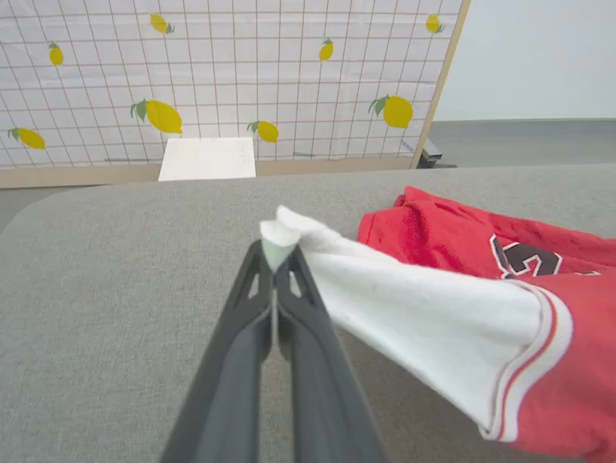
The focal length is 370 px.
Is it more than 200 cm from the camera to the surface at (x=540, y=75)?
A: No B: Yes
=> A
For the surface at (x=500, y=236) and the surface at (x=193, y=152), whose distance to the camera is larger?
A: the surface at (x=500, y=236) B: the surface at (x=193, y=152)
=> B
How far into the scene is the surface at (x=473, y=456), counting from the camera?
A: 25.3 cm B: 11.7 cm
=> A
What is the depth value of the surface at (x=506, y=230)?
A: 38.1 cm B: 4.3 cm C: 9.0 cm D: 18.5 cm
=> A
As seen in the photo, which lies farther from the camera: the surface at (x=337, y=158) or the surface at (x=565, y=94)?
A: the surface at (x=565, y=94) B: the surface at (x=337, y=158)
=> A
